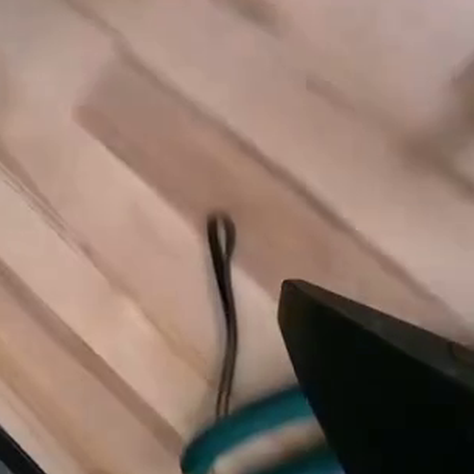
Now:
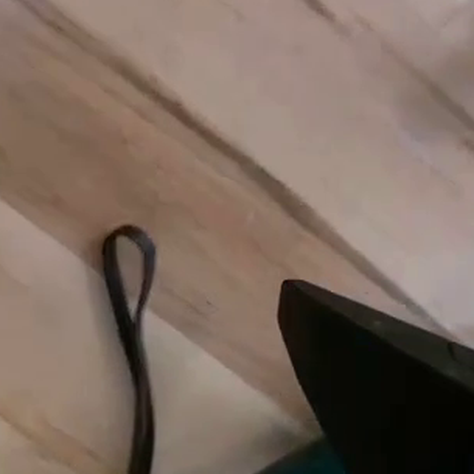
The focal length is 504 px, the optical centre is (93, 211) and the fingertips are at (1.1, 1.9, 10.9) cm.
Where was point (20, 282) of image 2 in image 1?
[164, 242]
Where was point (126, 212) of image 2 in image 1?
[221, 204]
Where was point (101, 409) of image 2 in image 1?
[208, 327]
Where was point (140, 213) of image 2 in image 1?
[233, 201]
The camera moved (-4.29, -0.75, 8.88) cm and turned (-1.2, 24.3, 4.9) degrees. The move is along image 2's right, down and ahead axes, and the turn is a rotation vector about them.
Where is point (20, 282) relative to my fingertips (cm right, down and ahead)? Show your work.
Same point in image 1: (164, 242)
Lens distortion: small
Corrected for the turn = (164, 242) rotated by (1.2, -24.3, -4.9) degrees = (-52, 235)
Parallax in x = -52 - 20 = -72 px
Pixels from centre = -52 - 93 = -145 px
Depth = (focal length * move right - pixels from centre * move ahead) / parallax = (504 * (-4.29) - (-145) * 8.88) / (-72) = (-2162.16 - (-1287.6)) / (-72) = -874.56 / (-72) = 12.1 cm
Right of the camera = (x - centre x) * depth / focal length = (20 - 93) * 12.1 / 504 = -1.8 cm
Down from the camera = (y - centre y) * depth / focal length = (282 - 211) * 12.1 / 504 = 1.7 cm
Offset = (right, down, depth) - fingertips = (-1.8, 1.7, 12.1) - (1.1, 1.9, 10.9) = (-2.9, -0.2, 1.2) cm
If I closed now, would that point be between the fingertips? maybe
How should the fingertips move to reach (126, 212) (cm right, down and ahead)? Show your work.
Same point in image 1: (221, 204)
Lens distortion: small
Corrected for the turn = (221, 204) rotated by (1.2, -24.3, -4.9) degrees = (2, 192)
Parallax in x = 2 - 126 = -124 px
Pixels from centre = 2 - 93 = -91 px
Depth = (focal length * move right - pixels from centre * move ahead) / parallax = (504 * (-4.29) - (-91) * 8.88) / (-124) = (-2162.16 - (-808.08)) / (-124) = -1354.08 / (-124) = 10.9 cm
Right of the camera = (x - centre x) * depth / focal length = (126 - 93) * 10.9 / 504 = 0.7 cm
Down from the camera = (y - centre y) * depth / focal length = (212 - 211) * 10.9 / 504 = 0.0 cm
Offset = (right, down, depth) - fingertips = (0.7, 0.0, 10.9) - (1.1, 1.9, 10.9) = (-0.4, -1.9, 0.0) cm
If I closed now, would that point be between the fingertips? maybe
